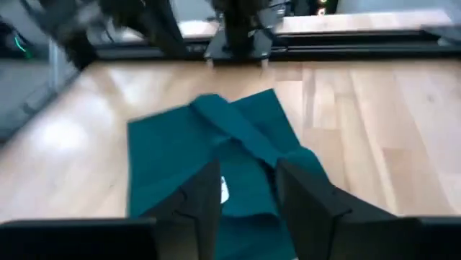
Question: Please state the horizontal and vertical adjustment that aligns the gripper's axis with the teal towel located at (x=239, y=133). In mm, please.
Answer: 1 to the right / 61 down

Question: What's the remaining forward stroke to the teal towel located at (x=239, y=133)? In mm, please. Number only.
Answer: 200

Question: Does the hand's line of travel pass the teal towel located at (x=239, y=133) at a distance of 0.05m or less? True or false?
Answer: false

